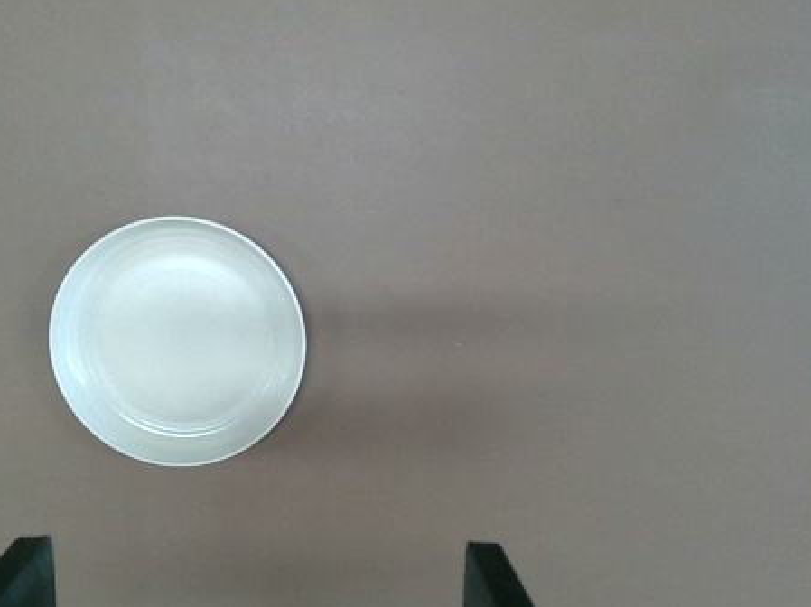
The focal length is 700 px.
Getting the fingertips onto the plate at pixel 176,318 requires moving 94 mm to the left, 1 mm up and 400 mm forward.
